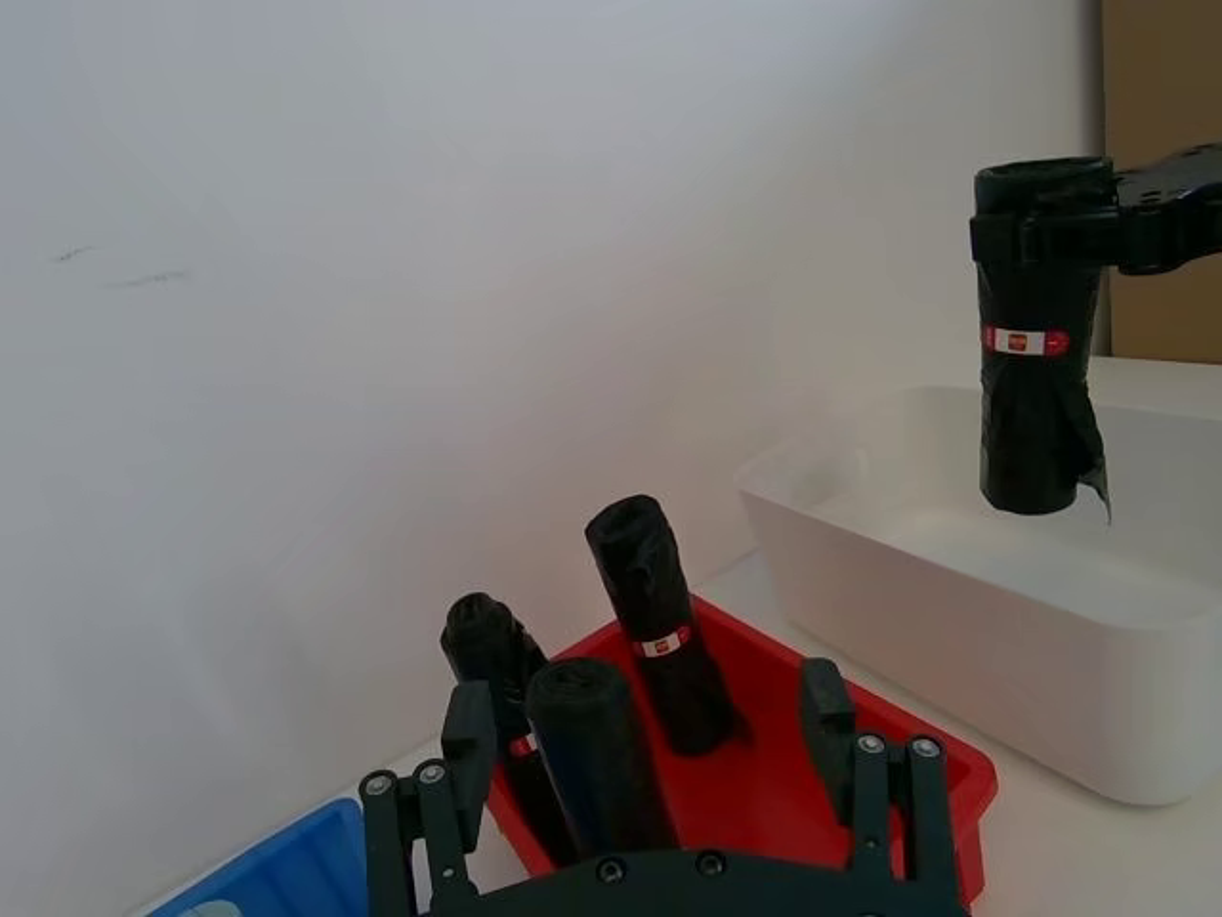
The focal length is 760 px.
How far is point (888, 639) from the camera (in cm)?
43.5
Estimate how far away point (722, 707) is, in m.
0.43
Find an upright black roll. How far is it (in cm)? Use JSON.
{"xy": [587, 757], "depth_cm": 27.0}
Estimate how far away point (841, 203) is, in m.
0.64
